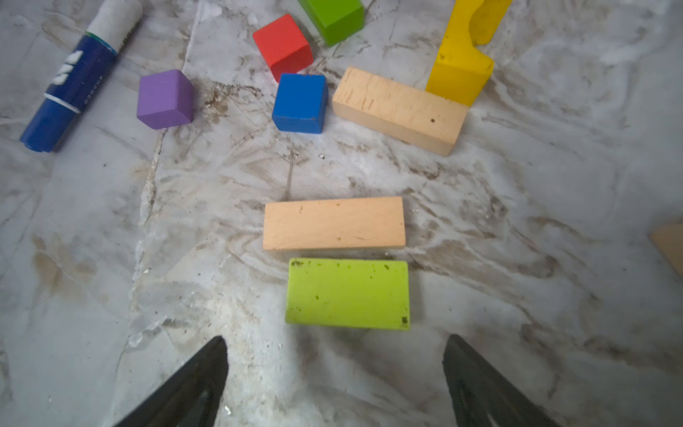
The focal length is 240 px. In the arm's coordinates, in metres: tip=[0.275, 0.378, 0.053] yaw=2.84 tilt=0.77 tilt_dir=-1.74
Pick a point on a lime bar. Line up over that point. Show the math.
Lime bar: at (340, 292)
Spot straight below the gripper: (341, 332)
Offset right in the image ≈ 0.000 m
Offset up in the image ≈ 0.019 m
Image right, in the arm's axes = (cos(yaw), sin(yaw)) = (cos(2.84), sin(2.84)) = (-0.955, 0.297)
Image up, in the arm's axes = (-sin(yaw), cos(yaw)) = (-0.297, -0.955)
Move = offset right × image right + offset up × image up = 0.000 × (-0.955, 0.297) + 0.019 × (-0.297, -0.955) = (-0.006, -0.018) m
Goal = tip + move = (0.275, 0.378) + (-0.006, -0.018) = (0.269, 0.360) m
Distance to move = √((-0.006)² + (-0.018)²) = 0.019 m
Lined up before the move (within 0.02 m)? 0.019 < 0.02, so yes
